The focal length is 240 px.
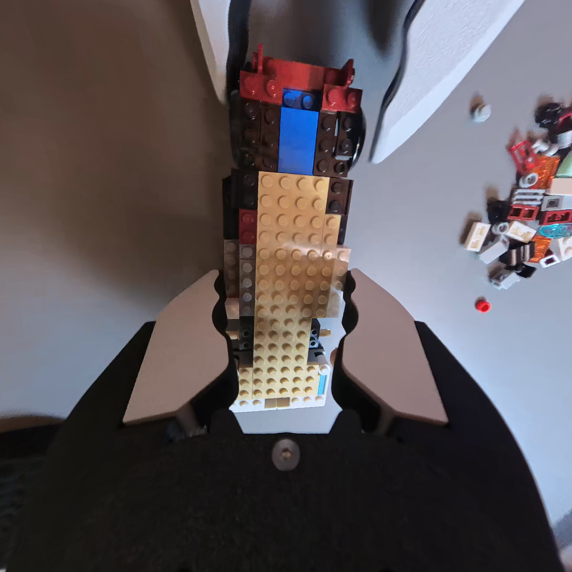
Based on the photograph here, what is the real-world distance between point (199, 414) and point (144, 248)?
109mm

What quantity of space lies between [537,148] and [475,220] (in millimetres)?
42

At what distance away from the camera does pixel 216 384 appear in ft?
0.22

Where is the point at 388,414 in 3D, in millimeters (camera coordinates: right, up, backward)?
(26, -33, -61)

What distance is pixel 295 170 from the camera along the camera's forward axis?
105 millimetres

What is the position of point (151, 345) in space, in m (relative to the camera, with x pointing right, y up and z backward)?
(-0.044, -0.020, -0.079)

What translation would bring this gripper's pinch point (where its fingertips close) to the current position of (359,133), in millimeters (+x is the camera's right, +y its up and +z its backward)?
(31, 56, 43)

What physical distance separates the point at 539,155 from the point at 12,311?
316 millimetres

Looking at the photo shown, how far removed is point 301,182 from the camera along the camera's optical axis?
10.6 centimetres

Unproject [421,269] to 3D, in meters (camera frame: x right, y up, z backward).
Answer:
(0.086, 0.010, -0.151)

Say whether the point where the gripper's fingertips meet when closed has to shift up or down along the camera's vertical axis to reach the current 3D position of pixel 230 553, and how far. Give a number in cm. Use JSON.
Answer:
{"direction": "down", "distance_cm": 5.0}

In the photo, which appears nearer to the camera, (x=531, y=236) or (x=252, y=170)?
(x=252, y=170)

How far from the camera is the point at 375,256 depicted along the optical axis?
0.482 ft

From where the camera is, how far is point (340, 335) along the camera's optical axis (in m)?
0.16

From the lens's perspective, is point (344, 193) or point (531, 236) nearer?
point (344, 193)

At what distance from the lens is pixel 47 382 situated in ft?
0.54

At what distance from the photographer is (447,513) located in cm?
4.2

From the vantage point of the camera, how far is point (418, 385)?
67 mm

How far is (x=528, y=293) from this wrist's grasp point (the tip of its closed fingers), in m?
0.16

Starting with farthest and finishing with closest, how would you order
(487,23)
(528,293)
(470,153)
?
(528,293) > (470,153) > (487,23)

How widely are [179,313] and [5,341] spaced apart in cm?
15.1

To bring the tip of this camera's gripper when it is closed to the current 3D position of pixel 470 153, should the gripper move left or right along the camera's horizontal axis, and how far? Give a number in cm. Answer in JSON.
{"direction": "right", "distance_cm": 10.0}

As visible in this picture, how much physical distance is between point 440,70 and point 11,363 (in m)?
0.27

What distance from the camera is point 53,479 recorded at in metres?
0.05

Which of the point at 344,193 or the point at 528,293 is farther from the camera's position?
the point at 528,293

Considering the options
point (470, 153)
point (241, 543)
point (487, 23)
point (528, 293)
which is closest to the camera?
point (241, 543)

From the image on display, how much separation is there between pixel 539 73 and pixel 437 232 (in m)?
0.09
